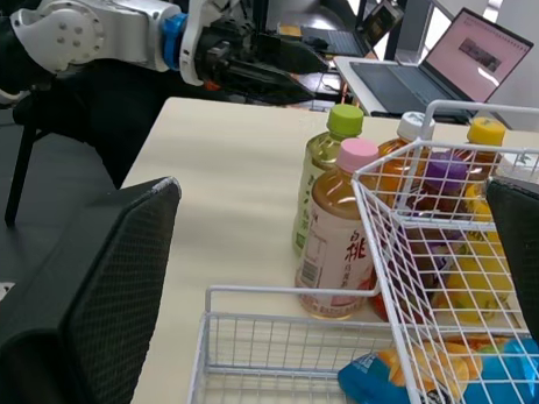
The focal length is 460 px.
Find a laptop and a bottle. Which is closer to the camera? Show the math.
Laptop: at (476, 54), depth ≈ 113.0 cm
Bottle: at (347, 118), depth ≈ 37.6 cm
Comparison: 37.6 < 113.0
Closer to the camera: bottle
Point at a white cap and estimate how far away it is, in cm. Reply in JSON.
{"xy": [411, 122], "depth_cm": 38.2}
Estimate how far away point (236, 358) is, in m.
0.338
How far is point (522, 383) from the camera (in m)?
0.239
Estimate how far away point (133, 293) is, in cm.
7.3
